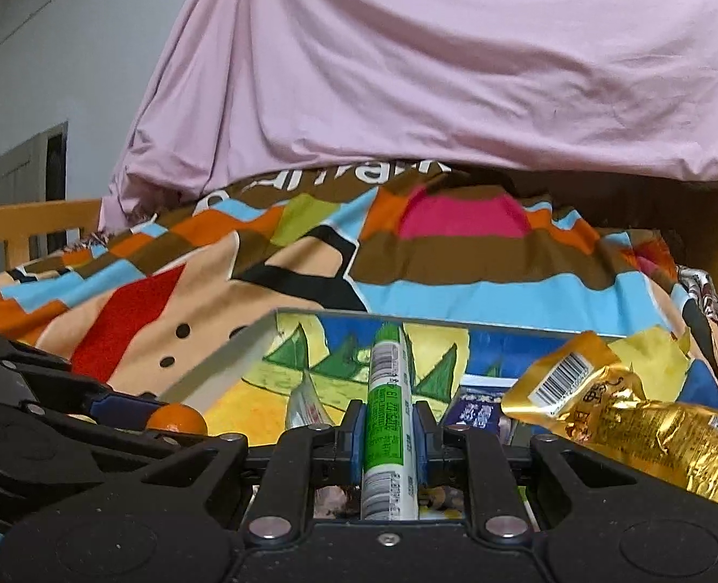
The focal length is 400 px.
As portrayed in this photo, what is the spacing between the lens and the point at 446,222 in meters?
0.44

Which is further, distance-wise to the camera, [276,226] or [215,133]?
[215,133]

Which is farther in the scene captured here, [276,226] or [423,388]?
[276,226]

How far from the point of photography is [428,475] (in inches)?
3.69

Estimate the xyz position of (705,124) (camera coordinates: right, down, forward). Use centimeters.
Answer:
(45.2, -23.5, 34.9)

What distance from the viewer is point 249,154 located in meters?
0.70

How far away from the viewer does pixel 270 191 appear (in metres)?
0.54

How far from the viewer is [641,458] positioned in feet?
0.40

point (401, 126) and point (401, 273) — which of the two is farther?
point (401, 126)

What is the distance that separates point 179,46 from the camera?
0.74m

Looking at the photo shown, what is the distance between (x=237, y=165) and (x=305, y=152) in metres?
0.19

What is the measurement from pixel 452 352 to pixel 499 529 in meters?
0.26

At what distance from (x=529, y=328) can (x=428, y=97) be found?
0.41m

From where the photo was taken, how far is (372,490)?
0.10 meters

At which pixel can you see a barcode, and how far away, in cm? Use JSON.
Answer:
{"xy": [384, 362], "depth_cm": 15.4}

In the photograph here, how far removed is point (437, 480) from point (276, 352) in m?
0.27

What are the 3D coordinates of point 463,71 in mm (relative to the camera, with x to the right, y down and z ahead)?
(150, -332, 523)

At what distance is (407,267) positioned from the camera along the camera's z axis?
0.40 m
